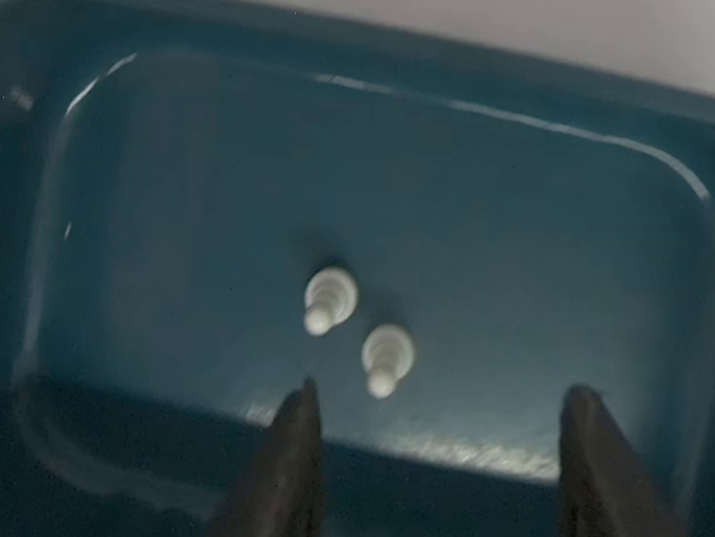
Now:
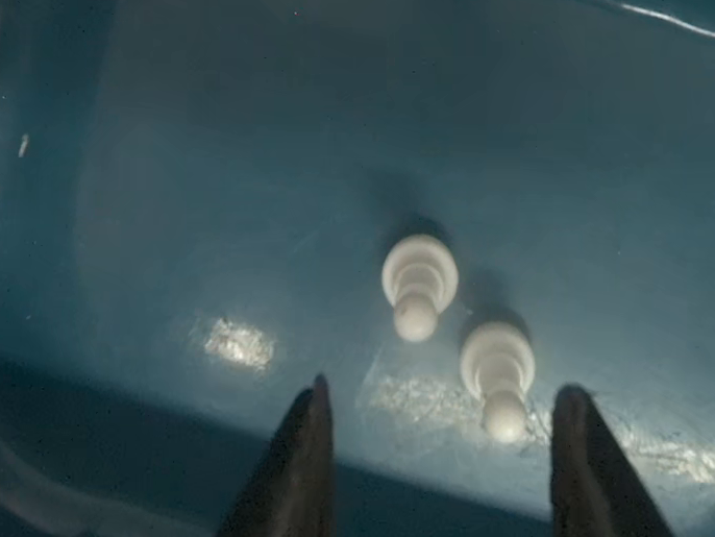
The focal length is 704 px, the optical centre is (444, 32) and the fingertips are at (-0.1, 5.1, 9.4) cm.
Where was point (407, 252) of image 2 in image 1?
[320, 279]
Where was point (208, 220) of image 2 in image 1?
[190, 270]
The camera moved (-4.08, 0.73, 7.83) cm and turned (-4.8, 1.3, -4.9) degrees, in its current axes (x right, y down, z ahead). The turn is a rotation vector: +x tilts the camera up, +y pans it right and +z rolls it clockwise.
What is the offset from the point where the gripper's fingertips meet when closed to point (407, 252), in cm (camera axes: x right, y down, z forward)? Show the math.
In image 1: (320, 279)
Lens distortion: small
Without the rotation = (320, 279) rotated by (4.8, -1.3, 4.9) degrees = (289, 204)
Disparity in x = 289 - 407 = -118 px
Pixels from centre = 289 - 444 = -155 px
Depth = (focal length · move right - pixels from centre · move ahead) / disparity = (704 · (-4.08) - (-155) · 7.83) / (-118) = (-2872.32 - (-1213.65)) / (-118) = -1658.67 / (-118) = 14.1 cm
Right of the camera ≈ -0.7 cm
Down from the camera ≈ 4.1 cm
Offset = (right, down, depth) - fingertips = (-0.7, 4.1, 14.1) - (-0.1, 5.1, 9.4) = (-0.6, -1.0, 4.7) cm
Would the fingertips close on that exact spot? no
